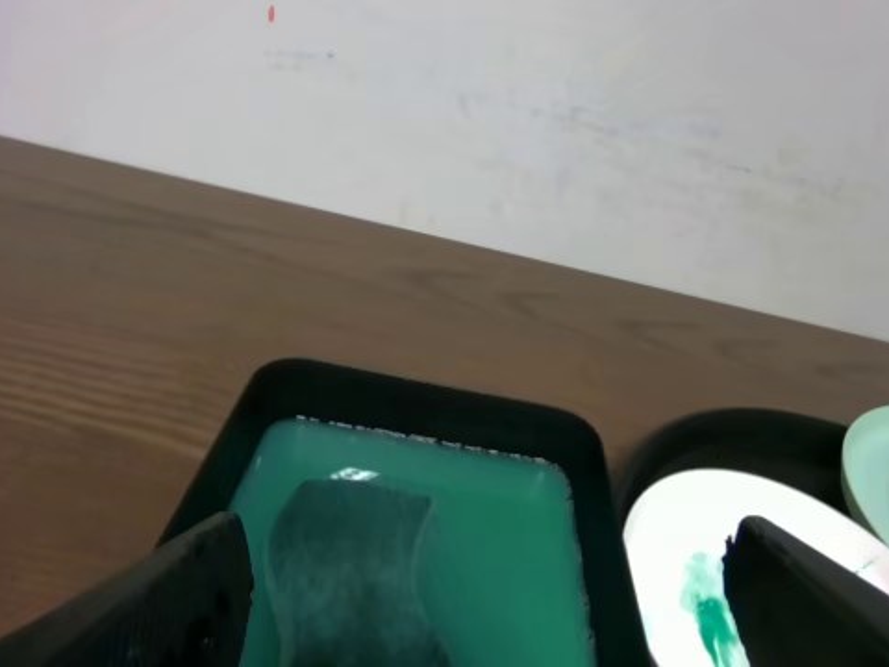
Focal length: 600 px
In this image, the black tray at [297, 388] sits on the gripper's left.
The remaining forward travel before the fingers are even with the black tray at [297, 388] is twenty-one centimetres.
